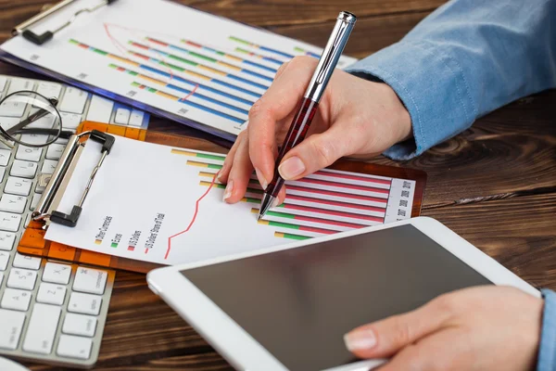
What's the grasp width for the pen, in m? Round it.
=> Approx. 0.01 metres.
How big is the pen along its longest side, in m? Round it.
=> Approx. 0.14 metres.
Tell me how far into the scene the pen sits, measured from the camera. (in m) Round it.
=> Approx. 0.64 metres.
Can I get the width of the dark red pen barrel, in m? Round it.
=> Approx. 0.01 metres.
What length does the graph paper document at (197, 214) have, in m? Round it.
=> Approx. 0.21 metres.
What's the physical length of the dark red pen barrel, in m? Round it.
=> Approx. 0.06 metres.
